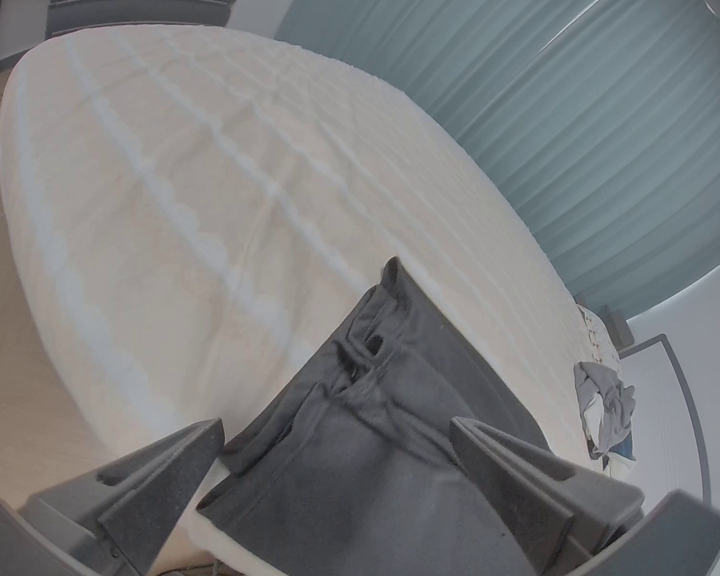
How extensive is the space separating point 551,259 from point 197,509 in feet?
6.108

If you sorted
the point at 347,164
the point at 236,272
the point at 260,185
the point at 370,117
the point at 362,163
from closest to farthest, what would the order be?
the point at 236,272 → the point at 260,185 → the point at 347,164 → the point at 362,163 → the point at 370,117

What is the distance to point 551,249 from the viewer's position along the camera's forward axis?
1350 mm

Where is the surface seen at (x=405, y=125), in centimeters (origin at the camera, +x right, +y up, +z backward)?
(12.7, 42.6, -58.4)

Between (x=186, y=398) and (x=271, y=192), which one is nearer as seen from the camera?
(x=186, y=398)

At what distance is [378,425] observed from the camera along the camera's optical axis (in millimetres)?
125

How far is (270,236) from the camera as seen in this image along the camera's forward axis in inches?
6.18

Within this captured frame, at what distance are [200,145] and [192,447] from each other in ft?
0.676

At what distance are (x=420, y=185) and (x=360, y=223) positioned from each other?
20.4 centimetres

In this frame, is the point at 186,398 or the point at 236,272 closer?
the point at 186,398

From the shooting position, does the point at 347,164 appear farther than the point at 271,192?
Yes

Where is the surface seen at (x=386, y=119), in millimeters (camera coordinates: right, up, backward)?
(67, 376, -498)

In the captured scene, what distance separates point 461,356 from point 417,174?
12.59 inches

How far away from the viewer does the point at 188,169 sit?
142 mm

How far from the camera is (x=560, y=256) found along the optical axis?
4.390 ft

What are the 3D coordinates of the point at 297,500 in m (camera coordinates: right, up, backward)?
(-0.026, -0.096, -0.086)

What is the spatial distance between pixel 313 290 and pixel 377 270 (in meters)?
0.068

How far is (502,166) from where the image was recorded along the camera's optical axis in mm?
1288

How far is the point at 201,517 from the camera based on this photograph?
0.212 ft

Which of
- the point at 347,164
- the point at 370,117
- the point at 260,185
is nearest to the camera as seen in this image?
the point at 260,185

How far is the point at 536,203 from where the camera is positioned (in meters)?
1.285

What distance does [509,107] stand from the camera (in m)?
1.104

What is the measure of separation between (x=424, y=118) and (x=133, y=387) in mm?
1157
